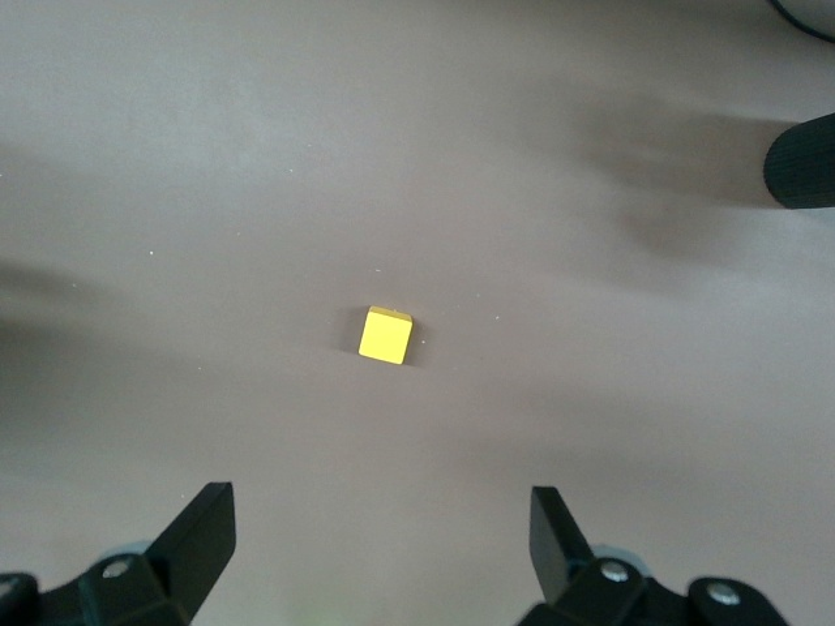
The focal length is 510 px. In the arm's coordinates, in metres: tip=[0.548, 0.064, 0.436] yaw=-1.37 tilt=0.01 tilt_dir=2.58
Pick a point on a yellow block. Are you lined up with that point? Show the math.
Yellow block: pixel (386, 331)
Going straight down, the gripper lands at: (411, 324)
Error right in the picture ≈ -0.027 m
Error up in the picture ≈ -0.009 m
Picture right, in the arm's axes = (cos(yaw), sin(yaw)) = (cos(-1.37), sin(-1.37)) = (0.199, -0.980)
Picture up, in the arm's axes = (-sin(yaw), cos(yaw)) = (0.980, 0.199)
Move = error right · picture right + error up · picture up = -0.027 · (0.199, -0.980) + (-0.009) · (0.980, 0.199) = (-0.014, 0.025) m
New position = tip + move = (0.548, 0.064) + (-0.014, 0.025) = (0.534, 0.089) m
Distance to move = √((-0.014)² + 0.025²) = 0.029 m
Lined up (within 0.02 m)? 0.029 ≥ 0.02, so no
